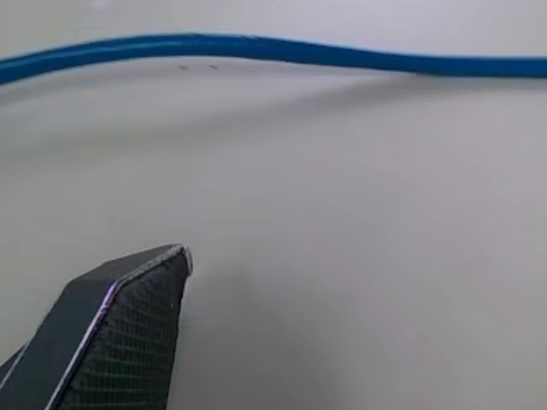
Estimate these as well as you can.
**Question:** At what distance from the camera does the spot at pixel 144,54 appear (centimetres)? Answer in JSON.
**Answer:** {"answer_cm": 12.8}

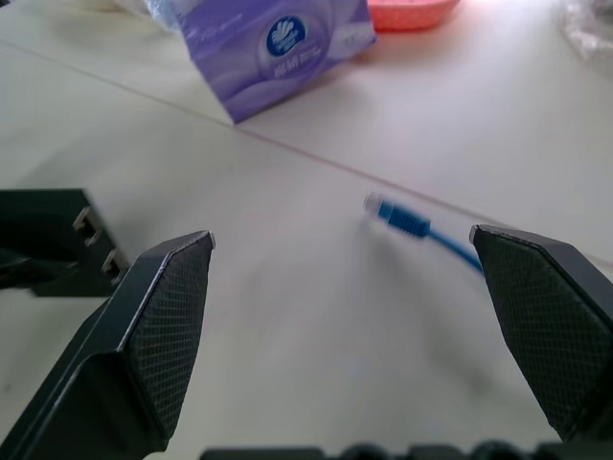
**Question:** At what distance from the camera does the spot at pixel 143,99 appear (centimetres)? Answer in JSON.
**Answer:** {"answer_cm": 31.5}

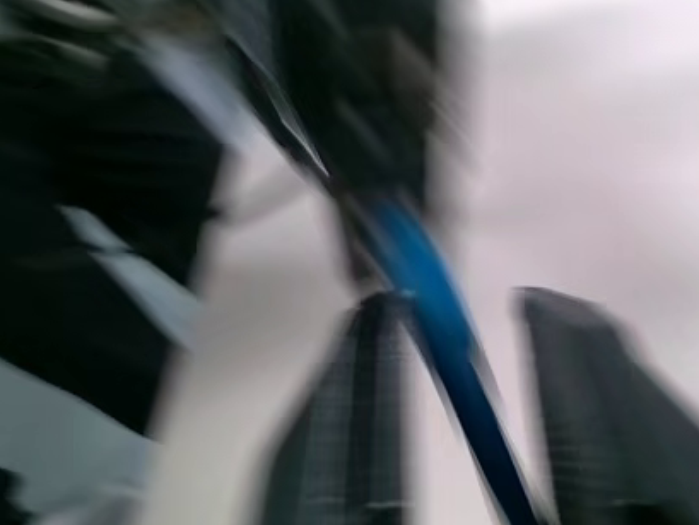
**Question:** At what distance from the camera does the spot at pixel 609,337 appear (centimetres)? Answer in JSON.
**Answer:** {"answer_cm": 7.9}

